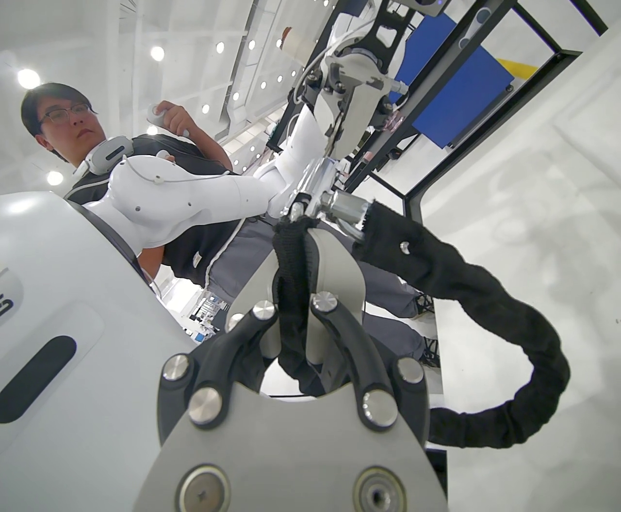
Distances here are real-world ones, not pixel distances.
Input: The spot at (126, 312) from the spot at (207, 29), distance?
Output: 5484mm
Input: In terms of depth, which comes first from the camera: the spot at (279, 267) or the spot at (237, 186)?
Output: the spot at (279, 267)
Input: what is distance of the spot at (525, 246) to the camera
Output: 322mm
